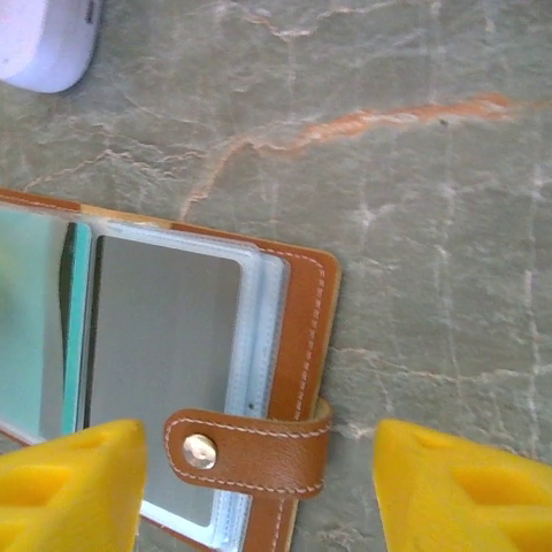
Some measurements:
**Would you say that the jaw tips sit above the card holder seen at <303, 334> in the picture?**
no

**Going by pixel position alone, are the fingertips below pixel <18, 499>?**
no

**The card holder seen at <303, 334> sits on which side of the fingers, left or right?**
right

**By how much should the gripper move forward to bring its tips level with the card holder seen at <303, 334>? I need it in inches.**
1.3 inches

